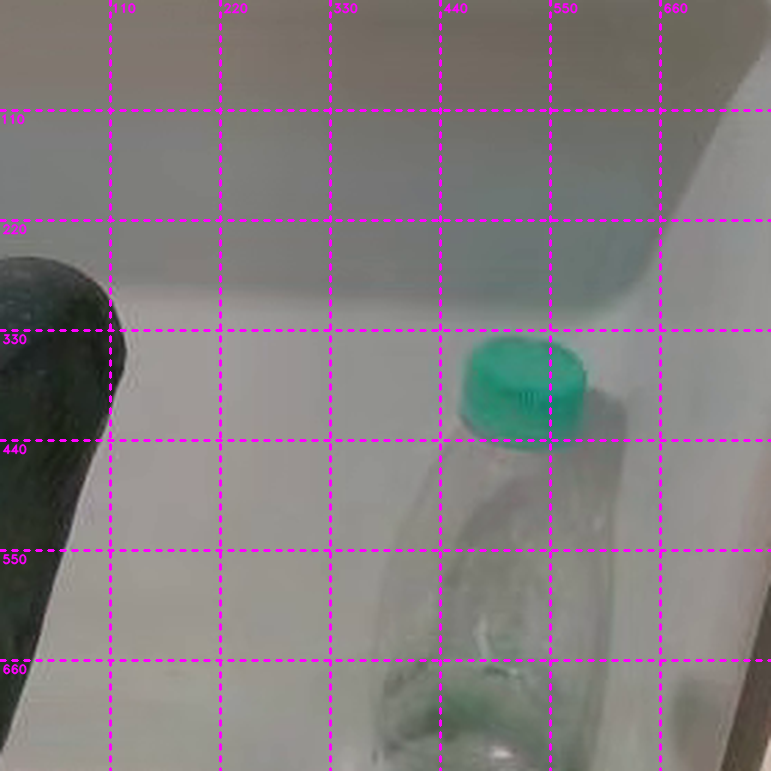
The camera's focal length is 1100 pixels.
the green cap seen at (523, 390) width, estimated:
2.9 cm
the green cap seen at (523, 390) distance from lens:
25.0 cm
